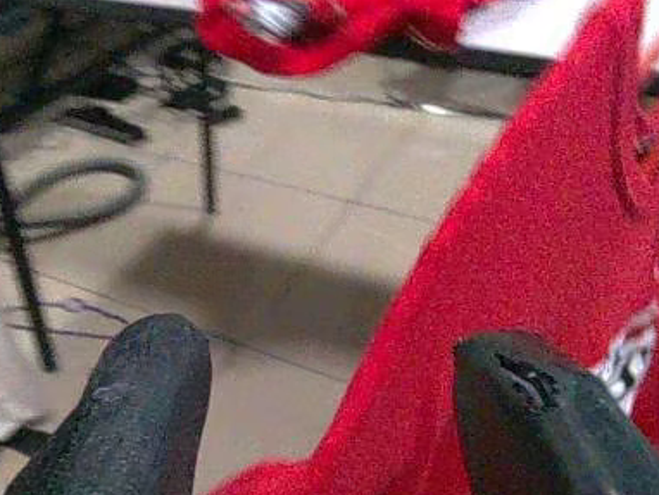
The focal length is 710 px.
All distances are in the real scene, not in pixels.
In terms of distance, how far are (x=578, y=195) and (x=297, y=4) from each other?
1.436ft

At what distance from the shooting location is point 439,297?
0.16 metres

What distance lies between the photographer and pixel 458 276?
0.17 m

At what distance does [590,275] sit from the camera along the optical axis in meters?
0.23

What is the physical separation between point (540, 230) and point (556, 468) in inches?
5.26

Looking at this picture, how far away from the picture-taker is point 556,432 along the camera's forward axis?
71 millimetres

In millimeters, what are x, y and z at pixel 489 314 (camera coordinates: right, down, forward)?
(41, 18, 184)

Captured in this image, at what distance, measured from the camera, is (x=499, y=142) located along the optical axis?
17.3 centimetres

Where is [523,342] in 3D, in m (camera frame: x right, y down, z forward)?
(0.024, 0.012, 0.088)

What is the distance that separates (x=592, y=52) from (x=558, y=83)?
1.4cm

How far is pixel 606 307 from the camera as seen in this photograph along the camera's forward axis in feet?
0.81

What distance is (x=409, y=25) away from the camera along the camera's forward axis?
0.60m

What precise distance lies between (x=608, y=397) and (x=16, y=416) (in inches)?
43.93

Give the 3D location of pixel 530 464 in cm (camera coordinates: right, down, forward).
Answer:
(2.1, 2.3, 7.4)

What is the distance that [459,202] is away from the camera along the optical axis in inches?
6.60

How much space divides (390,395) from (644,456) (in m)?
0.09

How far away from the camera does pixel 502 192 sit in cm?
17.4

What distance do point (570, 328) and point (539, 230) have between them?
0.163ft
